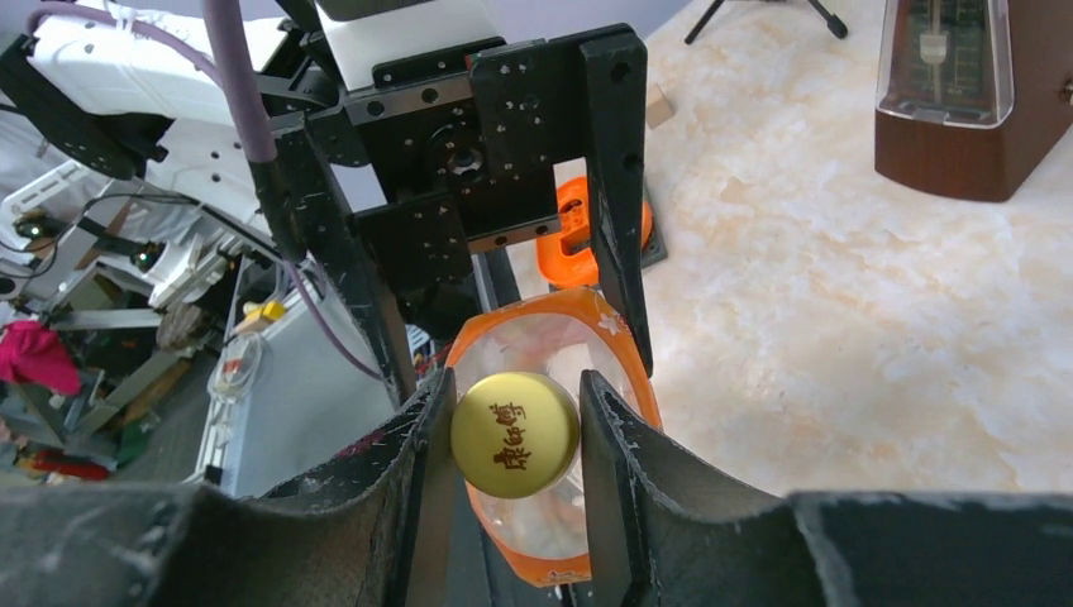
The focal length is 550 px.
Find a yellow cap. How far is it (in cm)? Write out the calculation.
Position in the image: (515, 430)
Edges: (515, 372), (515, 497)
Size in pixels = 497 − 372 = 125 px
True size ≈ 2.8 cm
Distance = focal length × true size ÷ size in pixels = 550 × 2.8 ÷ 125 = 12.3 cm
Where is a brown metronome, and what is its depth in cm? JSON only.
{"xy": [973, 108], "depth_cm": 33.3}
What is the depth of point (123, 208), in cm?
75.0
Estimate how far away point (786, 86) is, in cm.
53.2
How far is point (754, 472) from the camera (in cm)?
37.7
